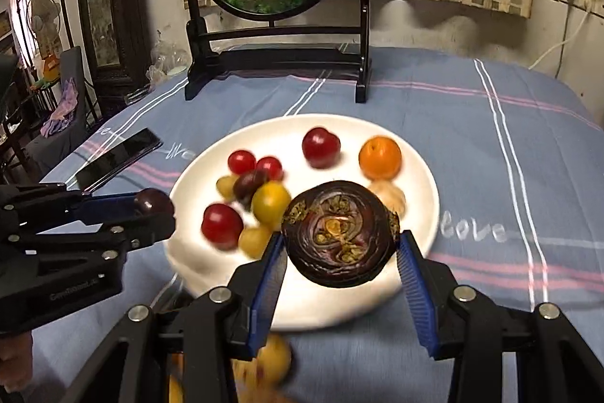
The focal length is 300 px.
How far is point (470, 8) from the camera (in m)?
0.90
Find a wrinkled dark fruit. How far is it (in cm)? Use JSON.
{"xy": [248, 182], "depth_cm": 25.5}
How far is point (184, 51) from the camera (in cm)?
133.4
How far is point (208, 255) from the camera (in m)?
0.23
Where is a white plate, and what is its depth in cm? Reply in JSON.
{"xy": [306, 306], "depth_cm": 19.8}
